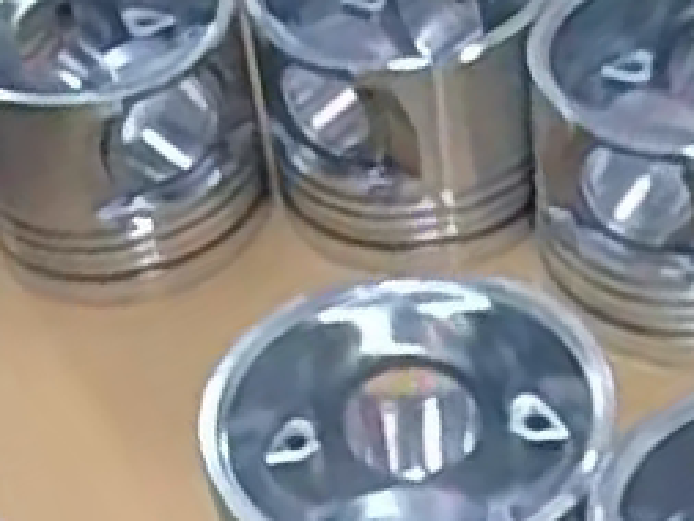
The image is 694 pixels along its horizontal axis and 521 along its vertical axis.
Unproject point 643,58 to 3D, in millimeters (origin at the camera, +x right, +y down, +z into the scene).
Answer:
(109, -74, 643)

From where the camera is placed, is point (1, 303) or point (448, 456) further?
point (1, 303)

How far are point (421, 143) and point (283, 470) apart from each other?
16.1 centimetres

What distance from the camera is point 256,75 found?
0.652 metres

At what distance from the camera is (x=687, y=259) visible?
0.585 meters

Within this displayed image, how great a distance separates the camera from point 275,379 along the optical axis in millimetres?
516

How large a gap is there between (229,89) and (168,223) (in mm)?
55

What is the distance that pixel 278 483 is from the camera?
52.0 centimetres

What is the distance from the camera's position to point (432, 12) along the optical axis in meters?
0.685

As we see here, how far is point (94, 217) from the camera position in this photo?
0.637m

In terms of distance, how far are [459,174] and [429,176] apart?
11 millimetres

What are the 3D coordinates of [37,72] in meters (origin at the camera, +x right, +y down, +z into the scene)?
(-0.118, -0.071, 0.665)

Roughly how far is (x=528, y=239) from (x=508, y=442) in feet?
0.531

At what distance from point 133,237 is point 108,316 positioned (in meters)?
0.032

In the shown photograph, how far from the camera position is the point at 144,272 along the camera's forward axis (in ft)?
2.157

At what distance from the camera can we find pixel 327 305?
20.37 inches

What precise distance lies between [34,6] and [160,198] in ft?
0.316

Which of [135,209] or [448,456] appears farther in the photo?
[135,209]

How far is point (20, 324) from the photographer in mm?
660

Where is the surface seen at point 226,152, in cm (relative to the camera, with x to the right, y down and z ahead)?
(-4.6, -4.1, 66.3)
